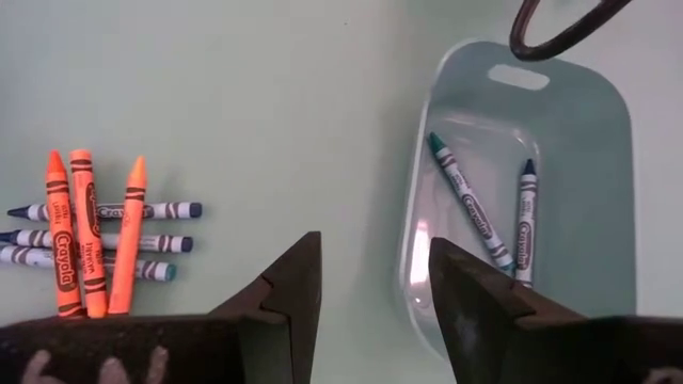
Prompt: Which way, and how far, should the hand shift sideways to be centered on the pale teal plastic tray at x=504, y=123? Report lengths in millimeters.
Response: Right by 92 millimeters.

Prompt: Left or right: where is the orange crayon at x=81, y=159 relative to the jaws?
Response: Left.

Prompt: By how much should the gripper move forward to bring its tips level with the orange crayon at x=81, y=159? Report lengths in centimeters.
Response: 7.1 centimeters.

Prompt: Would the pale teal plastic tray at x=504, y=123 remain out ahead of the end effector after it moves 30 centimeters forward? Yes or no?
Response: No.

